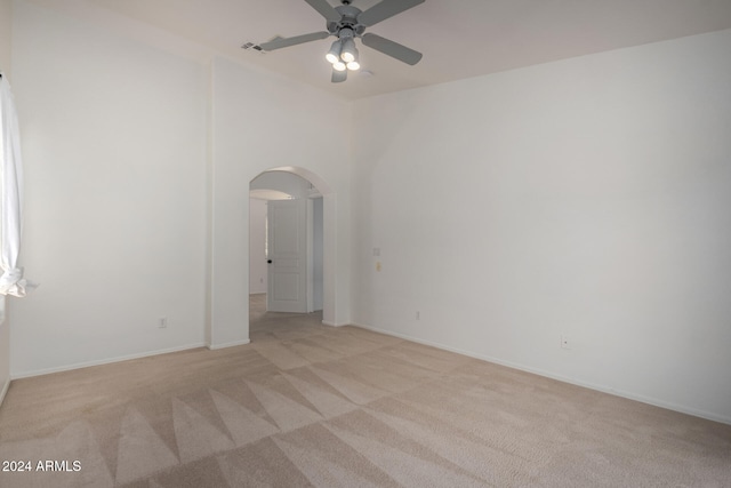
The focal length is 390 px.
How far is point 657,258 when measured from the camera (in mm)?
3305

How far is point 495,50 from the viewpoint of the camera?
3.84 metres

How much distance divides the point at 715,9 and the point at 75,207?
5.70 metres

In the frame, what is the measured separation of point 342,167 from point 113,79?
3011 millimetres

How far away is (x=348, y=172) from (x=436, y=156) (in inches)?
63.9

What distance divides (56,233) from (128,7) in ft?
7.43

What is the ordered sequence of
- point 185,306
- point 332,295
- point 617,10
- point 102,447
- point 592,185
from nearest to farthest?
point 102,447 < point 617,10 < point 592,185 < point 185,306 < point 332,295

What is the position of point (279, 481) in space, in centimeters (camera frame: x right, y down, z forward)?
(-47, 131, 214)

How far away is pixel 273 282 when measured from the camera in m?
7.26

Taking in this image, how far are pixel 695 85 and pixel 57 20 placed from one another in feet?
18.8

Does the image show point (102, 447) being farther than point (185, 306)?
No

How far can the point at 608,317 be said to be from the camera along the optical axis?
3.56m

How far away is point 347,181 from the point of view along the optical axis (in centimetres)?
605

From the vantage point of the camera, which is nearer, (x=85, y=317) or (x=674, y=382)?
(x=674, y=382)

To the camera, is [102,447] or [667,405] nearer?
[102,447]

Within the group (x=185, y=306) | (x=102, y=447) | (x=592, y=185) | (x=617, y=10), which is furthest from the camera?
(x=185, y=306)

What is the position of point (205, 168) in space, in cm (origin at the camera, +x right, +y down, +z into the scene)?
(-196, -92, 475)

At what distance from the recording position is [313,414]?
9.73 feet

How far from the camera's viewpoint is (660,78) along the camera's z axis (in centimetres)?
330

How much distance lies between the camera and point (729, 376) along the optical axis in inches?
118

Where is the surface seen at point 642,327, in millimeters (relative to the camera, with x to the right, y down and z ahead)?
(2399, 722, 3369)

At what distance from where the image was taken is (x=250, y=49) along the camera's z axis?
436 cm

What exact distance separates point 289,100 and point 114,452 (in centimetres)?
435
